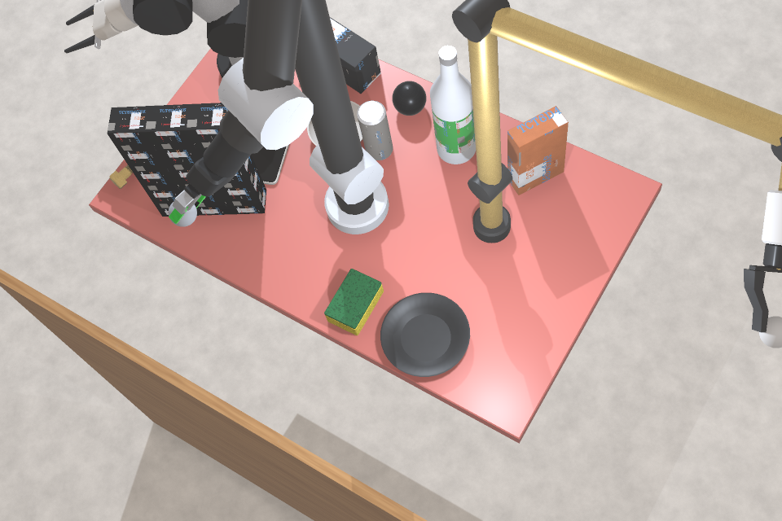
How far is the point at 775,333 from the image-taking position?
1.356m

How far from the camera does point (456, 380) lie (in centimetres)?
177.6

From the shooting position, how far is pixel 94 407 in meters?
2.745

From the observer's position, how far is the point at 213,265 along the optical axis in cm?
192.1

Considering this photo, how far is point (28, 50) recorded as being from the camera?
3.288m

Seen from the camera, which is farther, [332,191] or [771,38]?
[771,38]

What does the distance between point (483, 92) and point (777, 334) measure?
520 mm

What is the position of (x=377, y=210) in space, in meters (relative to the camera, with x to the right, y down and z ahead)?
(-0.025, -0.092, 1.893)

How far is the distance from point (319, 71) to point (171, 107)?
0.345 meters

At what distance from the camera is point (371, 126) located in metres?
1.865

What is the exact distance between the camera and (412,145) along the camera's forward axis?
1.985m

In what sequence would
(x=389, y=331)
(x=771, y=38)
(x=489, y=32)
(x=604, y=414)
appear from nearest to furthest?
1. (x=489, y=32)
2. (x=389, y=331)
3. (x=604, y=414)
4. (x=771, y=38)

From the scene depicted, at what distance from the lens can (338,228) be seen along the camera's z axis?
1.915 m

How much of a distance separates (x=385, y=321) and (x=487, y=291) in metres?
0.192

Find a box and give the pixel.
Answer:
(537, 150)

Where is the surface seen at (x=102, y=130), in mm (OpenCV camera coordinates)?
(-879, -395, 3124)

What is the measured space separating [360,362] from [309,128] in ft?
2.951
